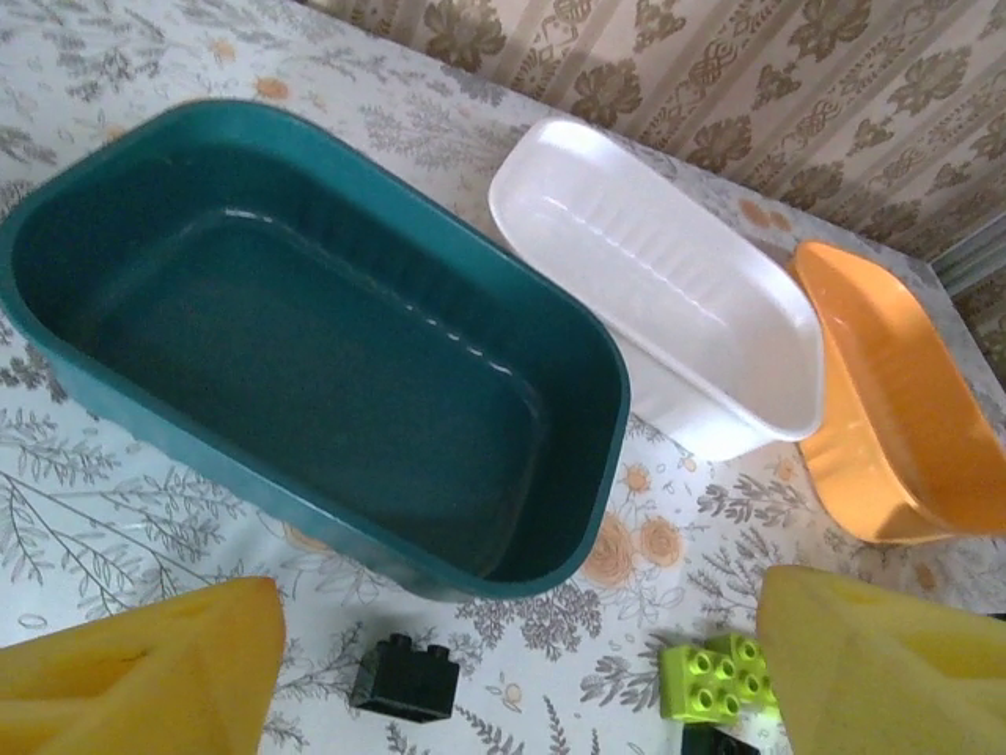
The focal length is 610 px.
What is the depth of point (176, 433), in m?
0.202
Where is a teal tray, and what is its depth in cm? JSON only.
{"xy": [225, 282], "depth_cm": 29.9}
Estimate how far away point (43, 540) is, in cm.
21.8
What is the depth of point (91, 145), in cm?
30.8
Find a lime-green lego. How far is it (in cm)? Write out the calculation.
Pixel: (697, 677)
Edge pixels: (660, 684), (733, 684)
Size in pixels = 733 - 660 = 73 px
Real size ≈ 3.6 cm
Depth = focal length × real size / size in pixels = 610 × 3.6 / 73 = 30.1 cm
